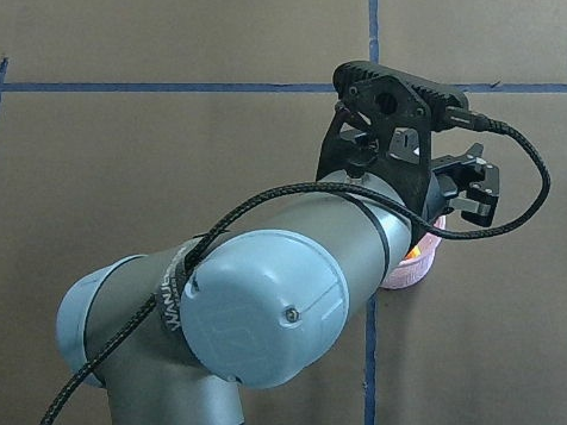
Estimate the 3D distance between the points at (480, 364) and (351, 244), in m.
0.376
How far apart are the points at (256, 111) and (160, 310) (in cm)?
45.4
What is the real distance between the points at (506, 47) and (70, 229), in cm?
49.9
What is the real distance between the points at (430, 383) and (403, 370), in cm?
2.9
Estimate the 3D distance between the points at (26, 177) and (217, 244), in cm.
48.7
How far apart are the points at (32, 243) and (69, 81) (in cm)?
18.3
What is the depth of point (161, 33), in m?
0.923
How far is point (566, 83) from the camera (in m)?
0.903
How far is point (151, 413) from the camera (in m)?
0.467
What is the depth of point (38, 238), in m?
0.831
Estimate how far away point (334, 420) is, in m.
0.774
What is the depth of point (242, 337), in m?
0.415
